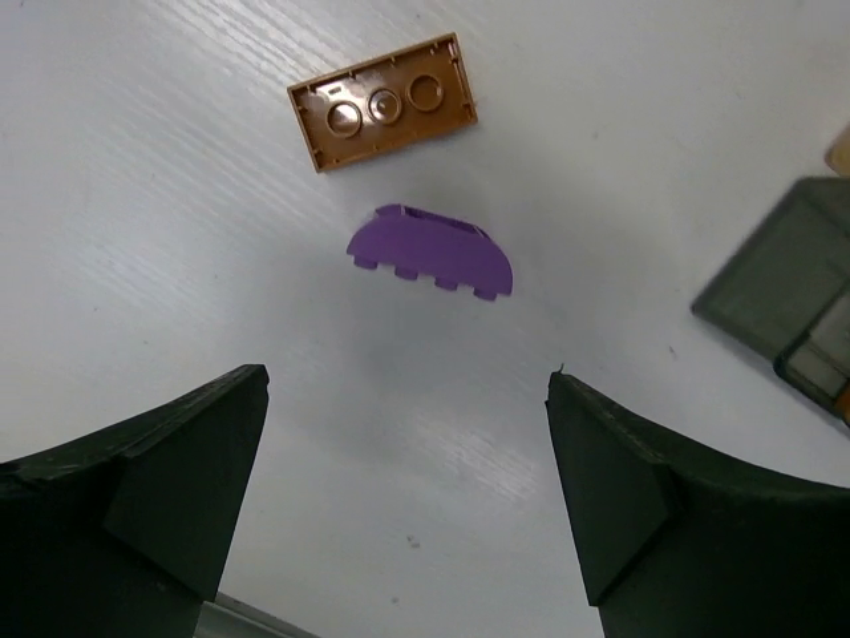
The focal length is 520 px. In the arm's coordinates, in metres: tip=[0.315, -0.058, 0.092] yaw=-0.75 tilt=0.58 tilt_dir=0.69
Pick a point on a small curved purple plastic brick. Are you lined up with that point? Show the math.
Small curved purple plastic brick: pixel (423, 242)
Where the gripper would land: (395, 305)
Gap right in the image: about 0.010 m
Gap up in the image: about 0.032 m
Image right, in the arm's axes = (cos(yaw), sin(yaw)) = (cos(-0.75), sin(-0.75)) = (0.732, -0.682)
Image up, in the arm's axes = (-sin(yaw), cos(yaw)) = (0.682, 0.732)
Move = gap right * image right + gap up * image up = 0.010 * (0.732, -0.682) + 0.032 * (0.682, 0.732) = (0.029, 0.017) m
New position = tip + move = (0.315, -0.058) + (0.029, 0.017) = (0.344, -0.041) m
Distance to move = sqrt(0.029^2 + 0.017^2) = 0.034 m
Lined up (within 0.02 m)? 0.034 >= 0.02, so no
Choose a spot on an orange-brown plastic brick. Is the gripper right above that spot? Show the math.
Orange-brown plastic brick: pixel (393, 100)
Where the gripper would land: (395, 305)
Gap right in the image: about -0.001 m
Gap up in the image: about 0.081 m
Image right, in the arm's axes = (cos(yaw), sin(yaw)) = (cos(-0.75), sin(-0.75)) = (0.732, -0.682)
Image up, in the arm's axes = (-sin(yaw), cos(yaw)) = (0.682, 0.732)
Move = gap right * image right + gap up * image up = -0.001 * (0.732, -0.682) + 0.081 * (0.682, 0.732) = (0.055, 0.060) m
New position = tip + move = (0.315, -0.058) + (0.055, 0.060) = (0.370, 0.002) m
Distance to move = sqrt(0.055^2 + 0.060^2) = 0.081 m
Lined up (within 0.02 m)? 0.081 >= 0.02, so no
